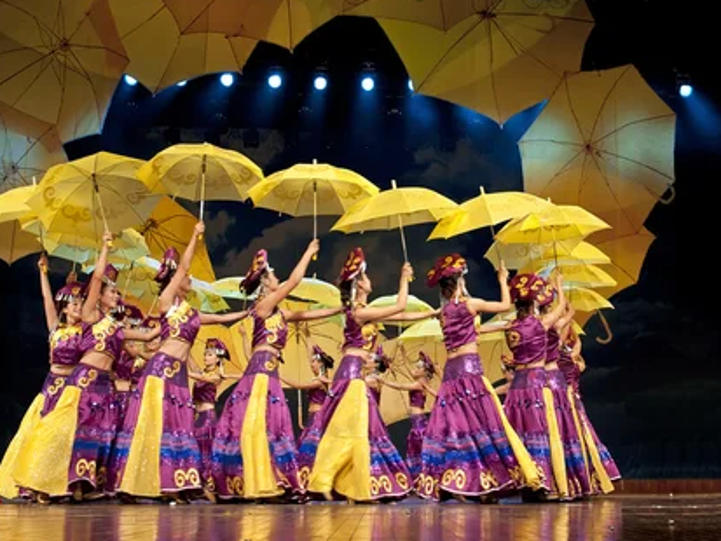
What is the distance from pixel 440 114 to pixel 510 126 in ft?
2.79

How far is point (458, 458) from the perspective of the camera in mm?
6590

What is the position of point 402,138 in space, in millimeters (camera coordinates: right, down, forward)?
(494, -1547, 12172)

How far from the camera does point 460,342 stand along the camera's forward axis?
6825 millimetres

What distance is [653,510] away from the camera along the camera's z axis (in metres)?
5.31

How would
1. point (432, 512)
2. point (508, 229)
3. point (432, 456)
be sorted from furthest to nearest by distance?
point (508, 229) > point (432, 456) > point (432, 512)

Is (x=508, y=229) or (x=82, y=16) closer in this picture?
(x=508, y=229)

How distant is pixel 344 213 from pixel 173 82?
10.7 ft

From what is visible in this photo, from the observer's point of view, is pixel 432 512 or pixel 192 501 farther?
pixel 192 501

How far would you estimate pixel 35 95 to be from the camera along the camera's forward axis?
34.1 feet

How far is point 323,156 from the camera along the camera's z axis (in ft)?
39.4

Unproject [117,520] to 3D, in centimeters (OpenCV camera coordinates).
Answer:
(-103, 107, 444)

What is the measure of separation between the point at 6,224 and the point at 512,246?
15.7ft

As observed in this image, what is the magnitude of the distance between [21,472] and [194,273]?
450 centimetres

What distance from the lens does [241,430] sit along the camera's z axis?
24.2ft

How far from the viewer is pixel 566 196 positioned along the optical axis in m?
10.9

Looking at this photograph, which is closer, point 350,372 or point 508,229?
point 350,372

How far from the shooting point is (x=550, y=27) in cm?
1036

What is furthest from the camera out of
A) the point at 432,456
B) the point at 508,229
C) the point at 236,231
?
the point at 236,231

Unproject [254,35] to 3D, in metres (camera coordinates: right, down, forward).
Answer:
(-1.05, -2.33, 10.38)

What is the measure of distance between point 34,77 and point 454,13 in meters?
4.16

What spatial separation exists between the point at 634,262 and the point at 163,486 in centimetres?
611

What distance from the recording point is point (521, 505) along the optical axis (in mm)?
6284
